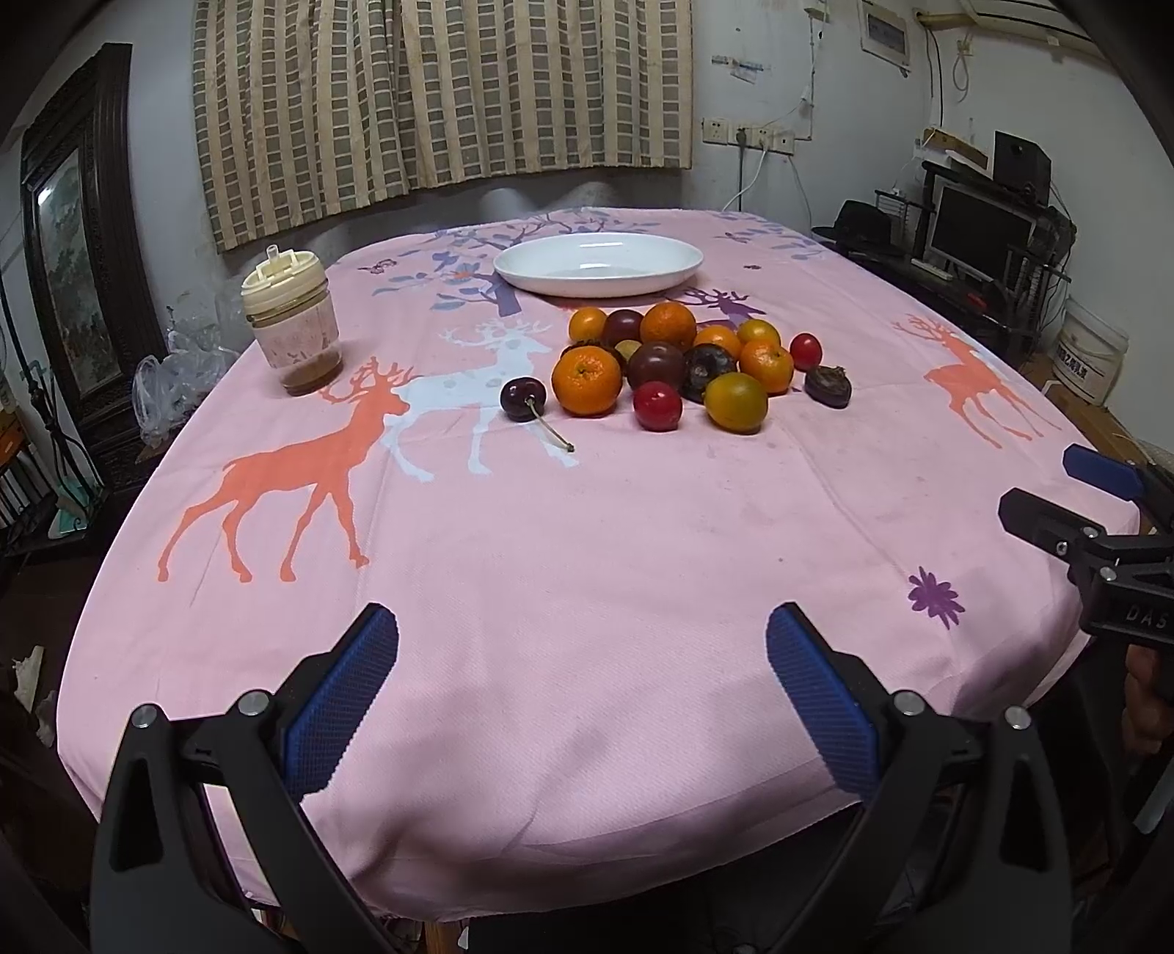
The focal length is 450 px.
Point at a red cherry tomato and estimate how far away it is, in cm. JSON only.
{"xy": [654, 402], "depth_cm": 26.2}
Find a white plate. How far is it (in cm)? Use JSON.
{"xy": [593, 263], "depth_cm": 54.6}
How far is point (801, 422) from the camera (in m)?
0.275
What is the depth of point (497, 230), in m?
0.712
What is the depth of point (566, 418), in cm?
28.6
